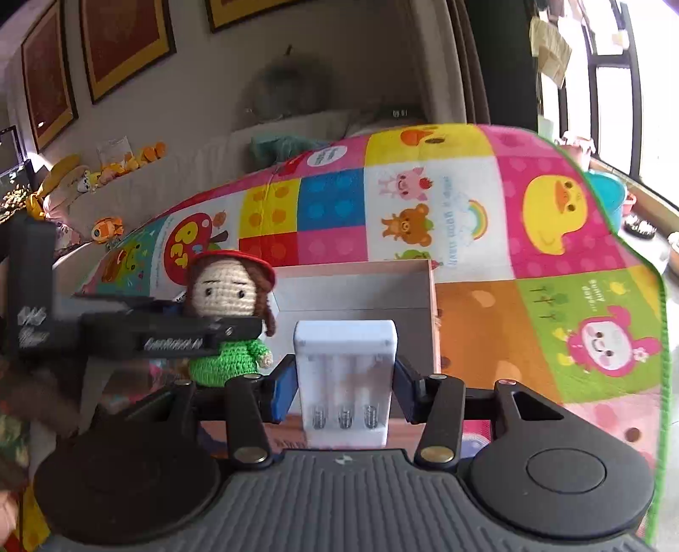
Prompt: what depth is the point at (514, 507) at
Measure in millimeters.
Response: approx. 38 millimeters

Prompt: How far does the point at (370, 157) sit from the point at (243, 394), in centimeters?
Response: approx. 44.7 centimeters

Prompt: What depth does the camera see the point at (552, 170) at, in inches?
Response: approx. 14.6 inches

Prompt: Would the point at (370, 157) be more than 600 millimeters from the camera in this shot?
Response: no

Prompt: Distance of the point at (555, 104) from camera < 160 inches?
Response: yes

